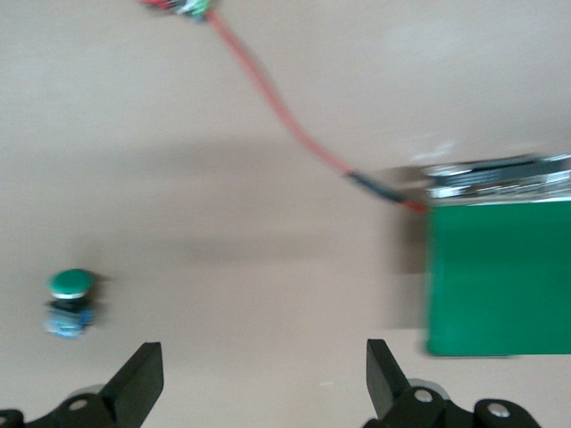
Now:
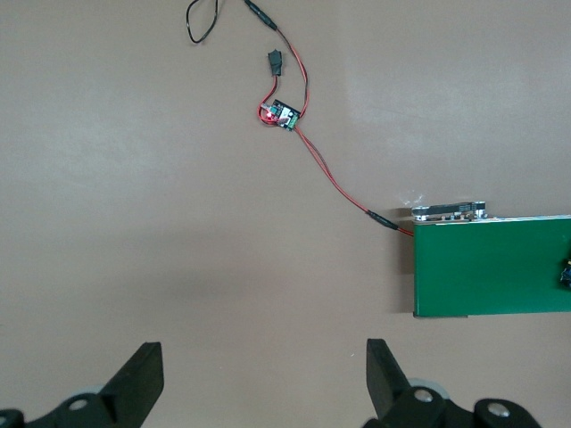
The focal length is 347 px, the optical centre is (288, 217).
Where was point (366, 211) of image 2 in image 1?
[347, 172]
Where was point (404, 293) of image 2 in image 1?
[408, 301]
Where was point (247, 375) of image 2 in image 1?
[180, 403]
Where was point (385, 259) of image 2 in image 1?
[379, 251]
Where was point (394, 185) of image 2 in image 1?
[399, 123]
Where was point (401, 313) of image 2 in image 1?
[402, 329]
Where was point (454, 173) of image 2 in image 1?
[513, 98]
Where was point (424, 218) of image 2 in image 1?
[451, 190]
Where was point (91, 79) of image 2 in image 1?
out of view
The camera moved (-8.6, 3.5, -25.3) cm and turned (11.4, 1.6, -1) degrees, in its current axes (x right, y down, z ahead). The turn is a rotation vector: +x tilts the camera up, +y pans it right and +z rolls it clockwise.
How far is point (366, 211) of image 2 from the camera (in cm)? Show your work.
In image 1: (347, 172)
Lens distortion: small
Without the rotation = (347, 172) rotated by (-11.4, -1.6, 1) degrees = (337, 242)
Parallax in y = 242 - 211 = 31 px
Pixels from centre = 242 - 217 = 25 px
Depth = (focal length * move down - pixels from centre * move ahead) / parallax = (347 * 3.5 - 25 * (-25.3)) / 31 = (1214.5 - (-632.5)) / 31 = 1847 / 31 = 59.6 cm
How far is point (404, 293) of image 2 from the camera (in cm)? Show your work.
In image 1: (408, 301)
Lens distortion: small
Without the rotation = (408, 301) rotated by (-11.4, -1.6, 1) degrees = (403, 380)
Parallax in y = 380 - 293 = 87 px
Pixels from centre = 380 - 217 = 163 px
Depth = (focal length * move down - pixels from centre * move ahead) / parallax = (347 * 3.5 - 163 * (-25.3)) / 87 = (1214.5 - (-4123.9)) / 87 = 5338.4 / 87 = 61.4 cm
